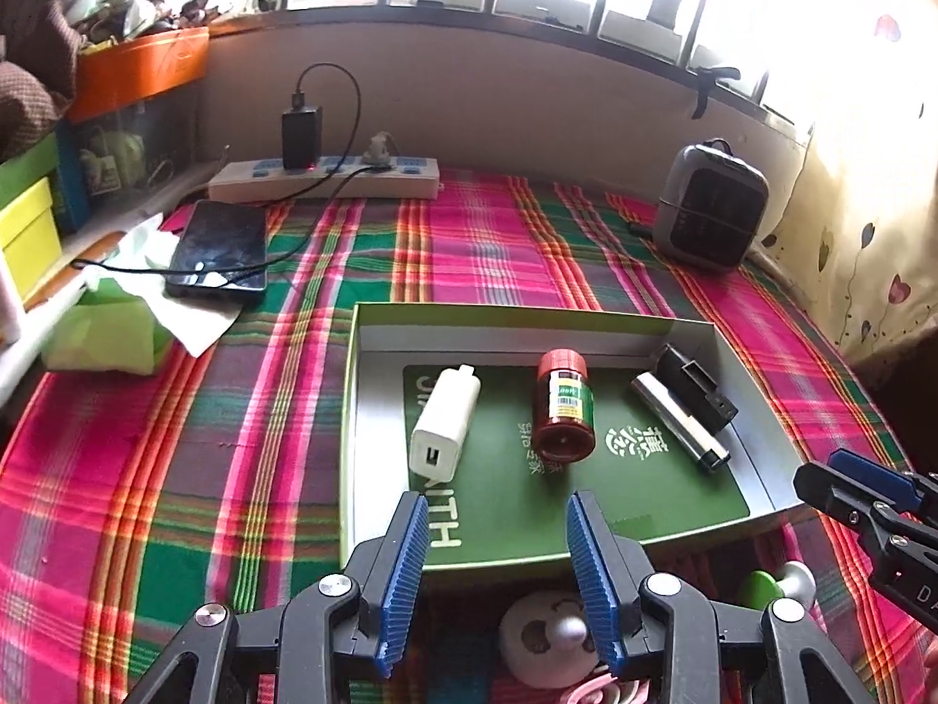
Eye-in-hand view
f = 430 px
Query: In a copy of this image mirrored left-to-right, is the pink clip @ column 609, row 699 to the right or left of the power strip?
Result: Left.
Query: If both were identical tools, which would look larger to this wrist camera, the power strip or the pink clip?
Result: The pink clip.
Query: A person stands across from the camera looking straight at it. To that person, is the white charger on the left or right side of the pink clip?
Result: Right.
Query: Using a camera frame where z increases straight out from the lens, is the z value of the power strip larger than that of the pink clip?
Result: Yes.
